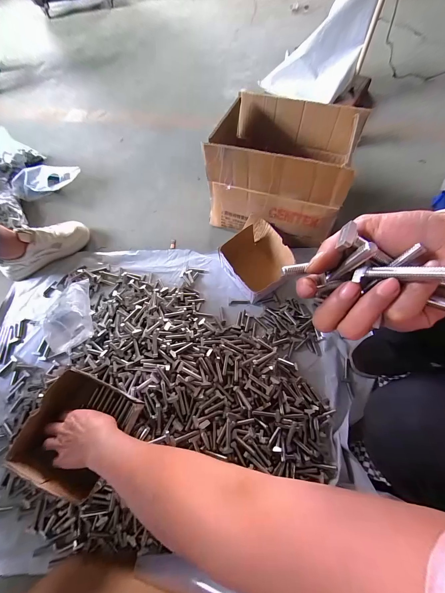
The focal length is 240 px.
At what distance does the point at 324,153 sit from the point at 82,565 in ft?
3.355

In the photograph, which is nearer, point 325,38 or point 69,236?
point 69,236

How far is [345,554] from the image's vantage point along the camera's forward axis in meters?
0.134

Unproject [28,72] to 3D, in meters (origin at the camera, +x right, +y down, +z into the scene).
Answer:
(-1.114, -1.288, 1.400)

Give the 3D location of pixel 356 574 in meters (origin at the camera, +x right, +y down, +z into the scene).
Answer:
(0.070, 0.144, 0.126)

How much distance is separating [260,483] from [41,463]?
14.01 inches

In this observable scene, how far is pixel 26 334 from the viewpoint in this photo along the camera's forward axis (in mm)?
639

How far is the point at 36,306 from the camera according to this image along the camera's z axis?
68.1 centimetres

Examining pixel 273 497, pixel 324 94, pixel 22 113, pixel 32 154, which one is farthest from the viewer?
pixel 22 113

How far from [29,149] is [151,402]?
1131 mm

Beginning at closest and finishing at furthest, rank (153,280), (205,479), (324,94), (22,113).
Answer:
1. (205,479)
2. (153,280)
3. (324,94)
4. (22,113)

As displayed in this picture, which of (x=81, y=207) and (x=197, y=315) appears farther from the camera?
(x=81, y=207)

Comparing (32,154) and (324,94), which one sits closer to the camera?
(32,154)

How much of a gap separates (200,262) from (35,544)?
681 millimetres

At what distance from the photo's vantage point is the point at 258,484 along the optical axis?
19.6 centimetres

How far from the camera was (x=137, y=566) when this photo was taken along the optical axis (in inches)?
15.49

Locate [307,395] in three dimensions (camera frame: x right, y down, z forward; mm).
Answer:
(186, 215, 532)

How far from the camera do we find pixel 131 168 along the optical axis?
0.895 metres

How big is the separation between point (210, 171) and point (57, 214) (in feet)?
2.015

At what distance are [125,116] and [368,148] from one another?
108.5cm

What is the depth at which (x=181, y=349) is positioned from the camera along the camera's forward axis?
1.701ft

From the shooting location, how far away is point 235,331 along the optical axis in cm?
60.1

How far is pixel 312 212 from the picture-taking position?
1.956 ft
